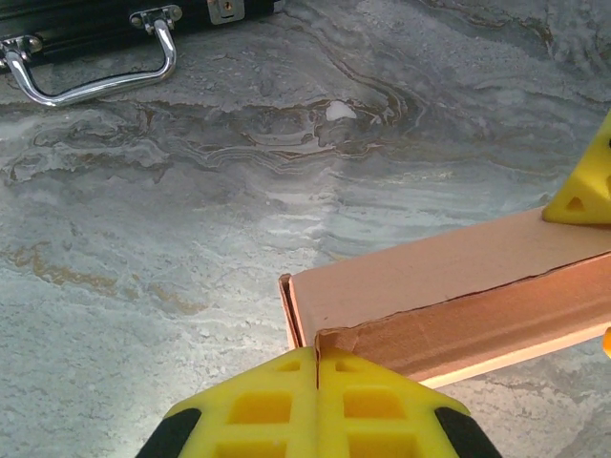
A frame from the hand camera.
* **the spot at pixel (186, 22) camera depth (millimeters):** 277
* **sensor-to-spot at pixel (563, 214) distance (millimeters):** 111
* **the chrome handle near (105, 87) observed depth (millimeters):** 259
* **3D dist the chrome handle near (105, 87) to the box near (449, 277) (millimeters):** 264
